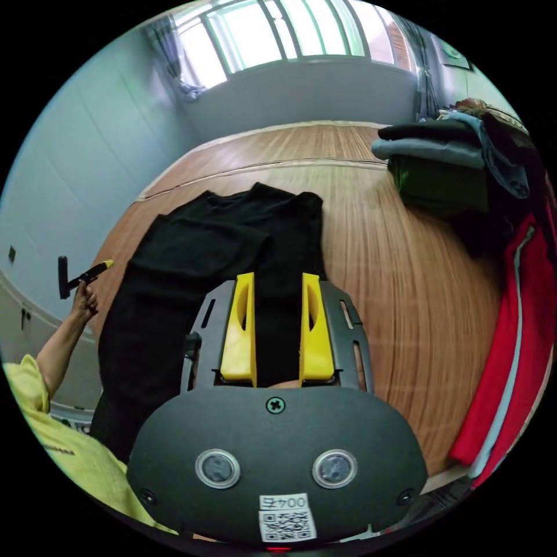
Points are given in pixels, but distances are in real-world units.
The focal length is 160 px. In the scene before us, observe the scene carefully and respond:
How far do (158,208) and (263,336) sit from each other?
2.893 ft

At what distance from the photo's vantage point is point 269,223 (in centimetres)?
38.7

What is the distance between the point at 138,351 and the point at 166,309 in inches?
5.80

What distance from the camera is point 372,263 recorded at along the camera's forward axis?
29.2cm

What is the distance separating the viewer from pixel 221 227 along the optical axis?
0.409 meters

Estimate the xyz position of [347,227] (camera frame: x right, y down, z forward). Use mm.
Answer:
(167, -132, 346)

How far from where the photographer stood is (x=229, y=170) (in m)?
0.642

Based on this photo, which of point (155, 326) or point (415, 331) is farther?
point (155, 326)

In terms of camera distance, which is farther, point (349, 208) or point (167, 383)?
point (349, 208)

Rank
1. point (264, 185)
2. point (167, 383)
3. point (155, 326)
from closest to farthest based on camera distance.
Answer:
point (167, 383) → point (155, 326) → point (264, 185)

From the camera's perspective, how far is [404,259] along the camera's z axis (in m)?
0.276

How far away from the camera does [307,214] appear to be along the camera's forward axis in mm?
361

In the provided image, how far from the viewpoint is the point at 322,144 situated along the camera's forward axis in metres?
0.603

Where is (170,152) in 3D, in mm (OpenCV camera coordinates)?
(-1457, -1793, 1506)

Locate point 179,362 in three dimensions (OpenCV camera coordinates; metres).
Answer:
(-0.198, 0.160, 0.273)

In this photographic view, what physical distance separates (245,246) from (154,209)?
2.511 feet

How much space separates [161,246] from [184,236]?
0.103 m

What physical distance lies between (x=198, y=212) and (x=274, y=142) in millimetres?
661

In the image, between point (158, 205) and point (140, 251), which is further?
point (158, 205)

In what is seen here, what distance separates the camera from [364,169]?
1.451ft

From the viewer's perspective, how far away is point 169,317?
33.4cm

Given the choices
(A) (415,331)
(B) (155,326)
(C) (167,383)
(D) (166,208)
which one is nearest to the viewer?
(A) (415,331)

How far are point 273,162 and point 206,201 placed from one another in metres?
0.329
